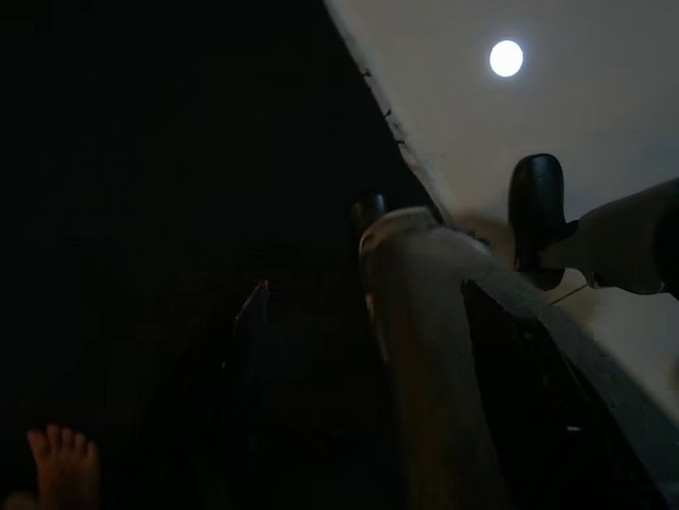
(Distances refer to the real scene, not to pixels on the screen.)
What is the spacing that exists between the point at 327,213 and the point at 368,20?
239mm

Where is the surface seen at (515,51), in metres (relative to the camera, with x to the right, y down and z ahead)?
(0.213, -0.251, 0.516)

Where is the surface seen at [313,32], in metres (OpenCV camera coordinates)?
(-0.034, -0.273, 0.515)

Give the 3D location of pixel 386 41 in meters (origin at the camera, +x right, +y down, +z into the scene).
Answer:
(0.056, -0.263, 0.519)

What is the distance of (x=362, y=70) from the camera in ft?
1.718

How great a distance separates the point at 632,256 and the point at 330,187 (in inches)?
13.23

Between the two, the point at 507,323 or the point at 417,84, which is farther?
the point at 417,84

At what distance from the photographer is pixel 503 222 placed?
561mm

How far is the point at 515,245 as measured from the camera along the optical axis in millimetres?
557

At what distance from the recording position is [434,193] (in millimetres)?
549

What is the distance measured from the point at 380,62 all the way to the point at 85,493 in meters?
0.648

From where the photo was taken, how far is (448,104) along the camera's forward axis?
530 mm

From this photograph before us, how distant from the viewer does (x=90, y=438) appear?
52.4cm

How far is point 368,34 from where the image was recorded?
0.517 m

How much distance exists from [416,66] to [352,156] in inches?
5.32

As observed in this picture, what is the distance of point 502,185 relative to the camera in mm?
551

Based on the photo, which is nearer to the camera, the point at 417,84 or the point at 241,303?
the point at 241,303

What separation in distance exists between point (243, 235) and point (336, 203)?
127mm

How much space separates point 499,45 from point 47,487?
77.7cm

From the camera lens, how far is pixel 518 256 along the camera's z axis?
54.8 cm

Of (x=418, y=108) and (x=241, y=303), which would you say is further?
(x=418, y=108)
